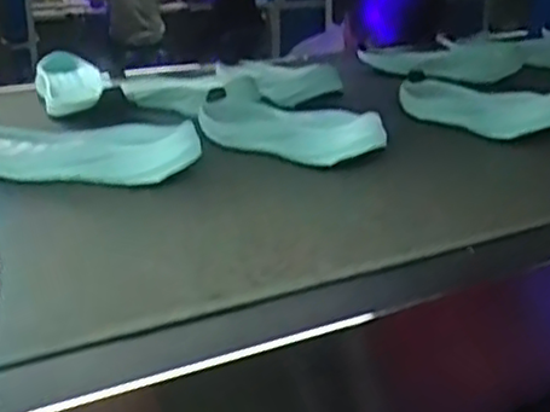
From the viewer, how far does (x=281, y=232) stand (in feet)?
1.780

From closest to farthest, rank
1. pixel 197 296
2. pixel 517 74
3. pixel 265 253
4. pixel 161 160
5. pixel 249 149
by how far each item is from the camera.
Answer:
pixel 197 296 → pixel 265 253 → pixel 161 160 → pixel 249 149 → pixel 517 74

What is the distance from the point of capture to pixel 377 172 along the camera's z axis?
2.246 feet

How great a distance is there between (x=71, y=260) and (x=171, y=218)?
0.305ft

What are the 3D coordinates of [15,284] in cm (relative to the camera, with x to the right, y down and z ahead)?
(-15.5, 4.7, 47.3)

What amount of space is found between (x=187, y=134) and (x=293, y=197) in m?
0.115

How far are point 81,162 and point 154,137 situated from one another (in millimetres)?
64

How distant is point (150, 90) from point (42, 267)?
0.464 metres

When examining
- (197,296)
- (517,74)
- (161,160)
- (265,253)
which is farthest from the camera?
(517,74)

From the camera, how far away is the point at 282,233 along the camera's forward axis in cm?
53.9

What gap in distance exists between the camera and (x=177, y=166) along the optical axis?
658 mm

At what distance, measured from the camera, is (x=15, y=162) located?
66.9 centimetres

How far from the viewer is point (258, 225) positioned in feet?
1.833

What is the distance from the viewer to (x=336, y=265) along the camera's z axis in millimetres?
497

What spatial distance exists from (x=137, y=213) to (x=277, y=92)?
17.00 inches

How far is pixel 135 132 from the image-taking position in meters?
0.692

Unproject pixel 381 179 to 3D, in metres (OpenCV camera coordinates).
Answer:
(0.087, -0.022, 0.666)

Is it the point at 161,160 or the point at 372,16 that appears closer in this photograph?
the point at 161,160

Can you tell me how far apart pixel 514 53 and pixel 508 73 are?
37 millimetres

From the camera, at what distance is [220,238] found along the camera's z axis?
0.538m

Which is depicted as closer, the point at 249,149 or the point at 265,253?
the point at 265,253

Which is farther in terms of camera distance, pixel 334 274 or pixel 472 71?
pixel 472 71

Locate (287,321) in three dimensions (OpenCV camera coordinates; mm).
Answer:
(7, 64, 445)
